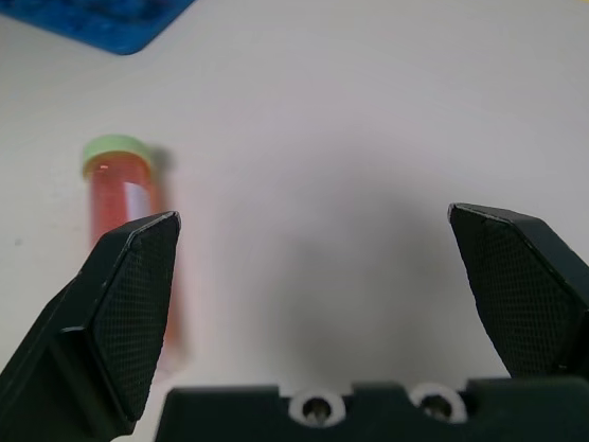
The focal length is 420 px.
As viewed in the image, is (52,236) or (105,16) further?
(105,16)

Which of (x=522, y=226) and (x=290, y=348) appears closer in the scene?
(x=522, y=226)

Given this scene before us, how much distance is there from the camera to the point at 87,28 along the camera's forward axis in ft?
0.92

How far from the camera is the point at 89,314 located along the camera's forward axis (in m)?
0.06

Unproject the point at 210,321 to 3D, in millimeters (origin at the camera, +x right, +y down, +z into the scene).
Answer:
(-34, 41, 169)

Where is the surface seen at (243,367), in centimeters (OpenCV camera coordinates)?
(-2.0, 5.6, 15.9)

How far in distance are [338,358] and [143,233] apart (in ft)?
0.34

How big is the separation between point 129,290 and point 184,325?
0.10m

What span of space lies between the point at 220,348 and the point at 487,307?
10.8cm

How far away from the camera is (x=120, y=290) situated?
6.7cm

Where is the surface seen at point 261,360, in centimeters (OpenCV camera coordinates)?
(-1.3, 5.4, 16.1)

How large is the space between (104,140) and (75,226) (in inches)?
1.71

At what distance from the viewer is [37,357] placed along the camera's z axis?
0.06 meters

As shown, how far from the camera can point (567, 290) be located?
0.06 metres

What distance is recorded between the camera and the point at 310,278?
0.586 ft

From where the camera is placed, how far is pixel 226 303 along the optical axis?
0.17 m

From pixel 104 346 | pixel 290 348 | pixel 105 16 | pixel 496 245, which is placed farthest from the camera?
pixel 105 16

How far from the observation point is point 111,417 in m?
0.07

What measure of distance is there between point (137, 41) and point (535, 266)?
0.28 metres

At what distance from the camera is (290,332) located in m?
0.17

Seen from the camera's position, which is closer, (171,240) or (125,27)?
(171,240)

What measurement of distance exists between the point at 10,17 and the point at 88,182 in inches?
8.23

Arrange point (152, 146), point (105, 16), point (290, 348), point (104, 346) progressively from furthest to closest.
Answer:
point (105, 16), point (152, 146), point (290, 348), point (104, 346)
